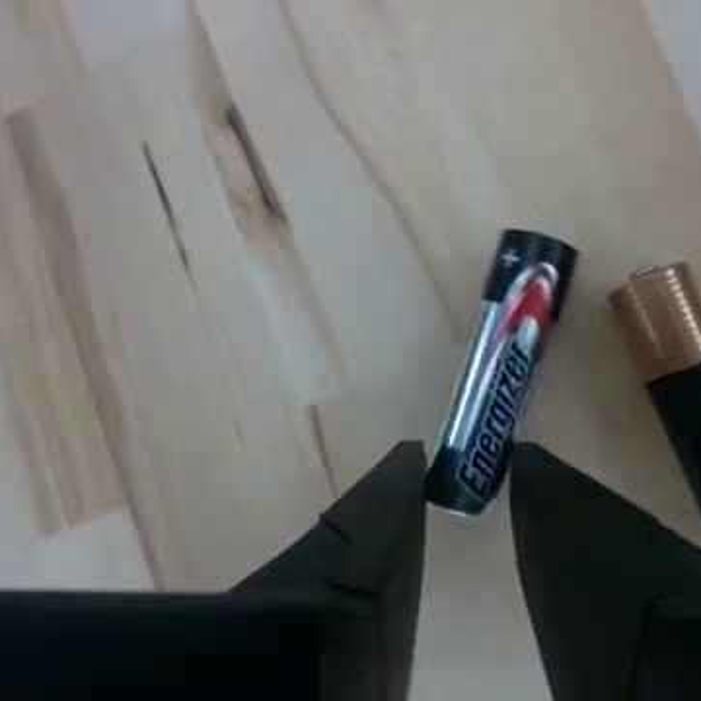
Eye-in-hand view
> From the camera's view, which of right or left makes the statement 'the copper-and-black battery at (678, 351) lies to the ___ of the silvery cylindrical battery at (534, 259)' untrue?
left
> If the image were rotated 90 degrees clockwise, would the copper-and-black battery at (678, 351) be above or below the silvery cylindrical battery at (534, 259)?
below
